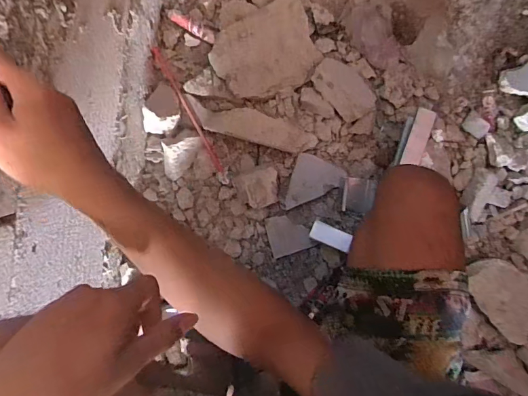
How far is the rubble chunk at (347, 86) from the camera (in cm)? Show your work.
Opposite edges: (321, 61), (368, 113)
Real span ~ 13.2 cm
Apparent span = sqrt((368 - 321)**2 + (113 - 61)**2) = 70 px
Focal length ~ 390 px
Depth = focal length * real span / apparent span = 390 * 13.2 / 70 = 73.5 cm
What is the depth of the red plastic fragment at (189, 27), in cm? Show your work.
Opposite edges: (167, 14), (214, 39)
Real span ~ 10.3 cm
Apparent span = sqrt((214 - 167)**2 + (39 - 14)**2) = 53 px
Depth = focal length * real span / apparent span = 390 * 10.3 / 53 = 75.8 cm
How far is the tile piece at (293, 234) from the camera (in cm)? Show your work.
Opposite edges: (268, 241), (309, 228)
Real span ~ 8.5 cm
Apparent span = sqrt((309 - 268)**2 + (241 - 228)**2) = 43 px
Depth = focal length * real span / apparent span = 390 * 8.5 / 43 = 77.1 cm
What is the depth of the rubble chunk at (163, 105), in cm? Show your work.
Opposite edges: (161, 82), (161, 134)
Real span ~ 9.6 cm
Apparent span = 134 - 82 = 52 px
Depth = focal length * real span / apparent span = 390 * 9.6 / 52 = 72.0 cm
